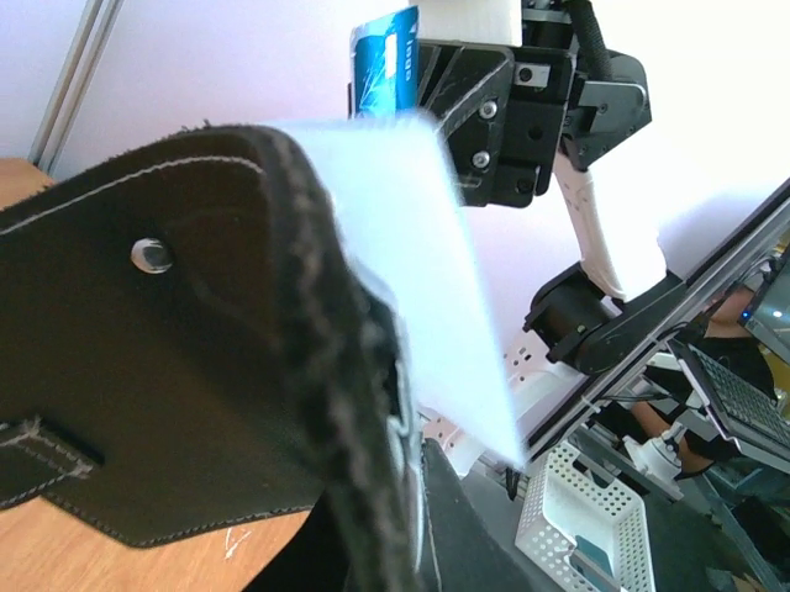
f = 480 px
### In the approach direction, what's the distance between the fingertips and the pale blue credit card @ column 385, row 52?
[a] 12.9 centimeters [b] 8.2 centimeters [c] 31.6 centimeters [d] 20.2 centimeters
[b]

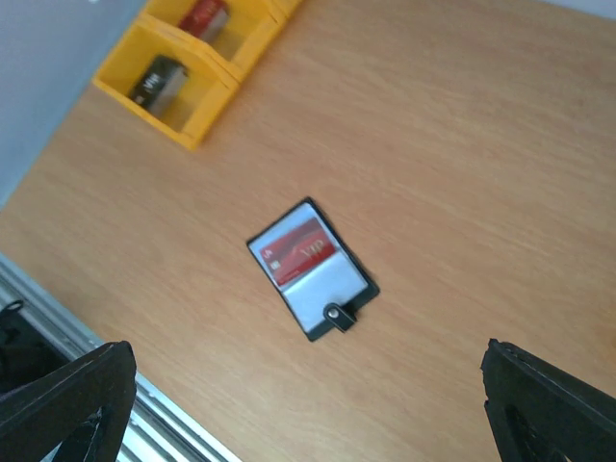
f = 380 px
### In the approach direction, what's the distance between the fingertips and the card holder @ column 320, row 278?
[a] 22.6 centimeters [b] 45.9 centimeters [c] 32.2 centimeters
[c]

